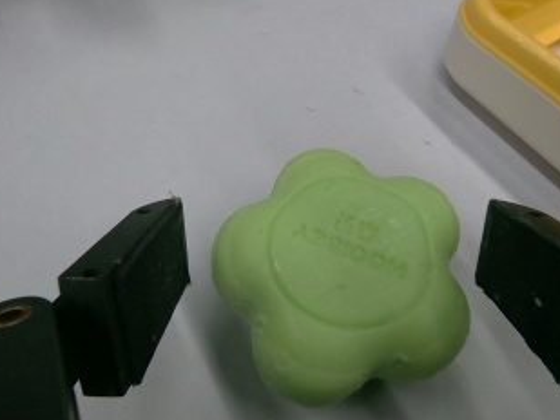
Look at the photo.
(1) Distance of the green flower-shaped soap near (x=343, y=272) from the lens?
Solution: Its depth is about 8.6cm.
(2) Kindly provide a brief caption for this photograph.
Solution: Green flower-shaped object between gripper fingers
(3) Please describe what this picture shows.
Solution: A light green, flower-shaped object with embossed lettering rests on a pale surface between two dark gripper fingers, with part of a yellow and white item visible in the upper right corner.
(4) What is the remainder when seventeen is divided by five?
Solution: The remainder is two.
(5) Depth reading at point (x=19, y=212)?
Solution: That's 13.6cm.
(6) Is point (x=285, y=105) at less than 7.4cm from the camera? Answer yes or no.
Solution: No.
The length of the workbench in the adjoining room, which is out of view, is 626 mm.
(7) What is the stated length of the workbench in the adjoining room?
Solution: 626 mm
